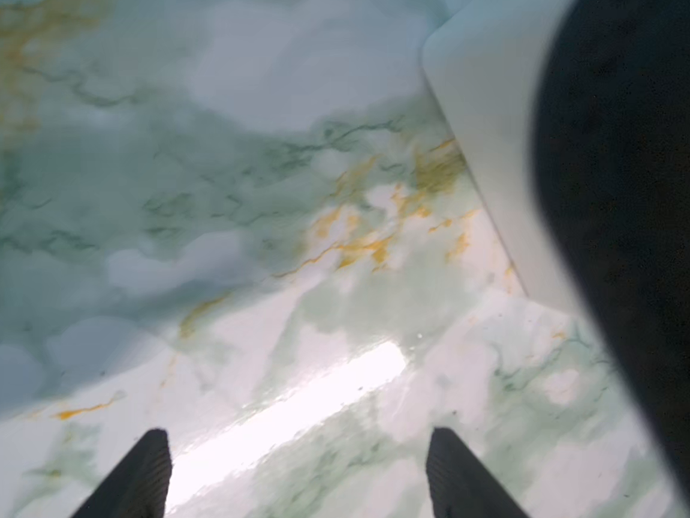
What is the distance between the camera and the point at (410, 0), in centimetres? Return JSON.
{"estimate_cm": 13.2}
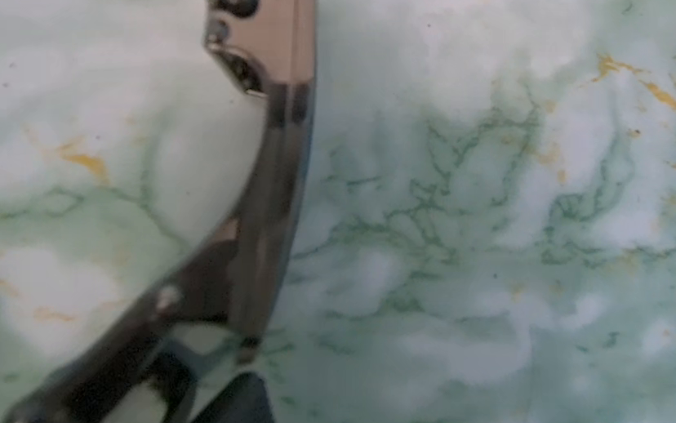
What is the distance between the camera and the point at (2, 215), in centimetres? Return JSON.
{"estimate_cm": 12.6}
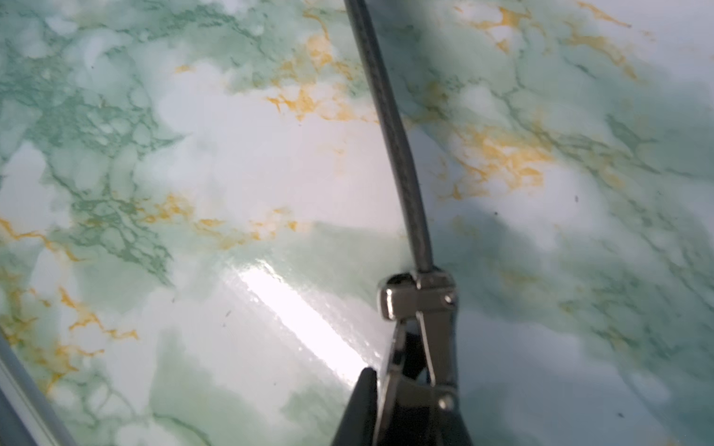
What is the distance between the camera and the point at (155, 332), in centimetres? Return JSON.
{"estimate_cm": 13.7}
